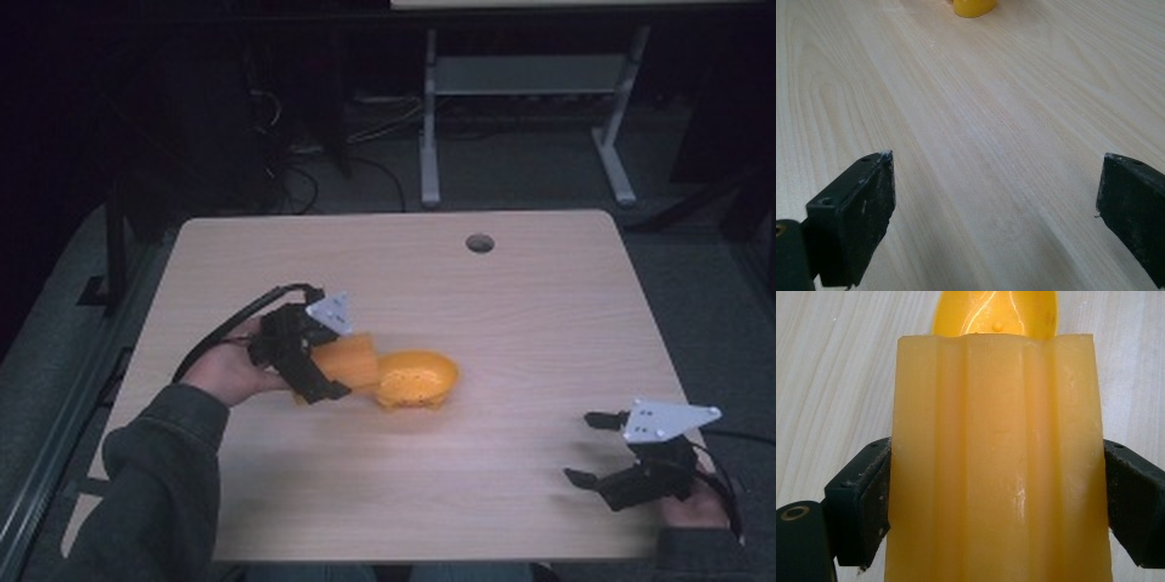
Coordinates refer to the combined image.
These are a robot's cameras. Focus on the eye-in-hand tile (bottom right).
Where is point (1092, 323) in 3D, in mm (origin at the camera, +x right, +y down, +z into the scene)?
(101, -94, 216)

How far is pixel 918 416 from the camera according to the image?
82 mm

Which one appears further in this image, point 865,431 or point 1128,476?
point 865,431

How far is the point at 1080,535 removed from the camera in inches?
3.00

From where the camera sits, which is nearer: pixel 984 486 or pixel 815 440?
pixel 984 486

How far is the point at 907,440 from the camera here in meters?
0.082

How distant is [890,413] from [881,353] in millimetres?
56

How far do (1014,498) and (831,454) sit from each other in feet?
0.632

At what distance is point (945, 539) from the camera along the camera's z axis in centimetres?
7.7

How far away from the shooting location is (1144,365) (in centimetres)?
20.6

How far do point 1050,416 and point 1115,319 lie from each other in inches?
7.37

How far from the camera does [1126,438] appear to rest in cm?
19.8

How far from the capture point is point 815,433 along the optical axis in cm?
22.4

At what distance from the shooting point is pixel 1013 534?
7.5cm

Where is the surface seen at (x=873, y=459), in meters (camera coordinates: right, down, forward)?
(-0.028, 0.007, 0.077)

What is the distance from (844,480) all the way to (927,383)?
0.037 m

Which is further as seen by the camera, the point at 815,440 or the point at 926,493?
the point at 815,440
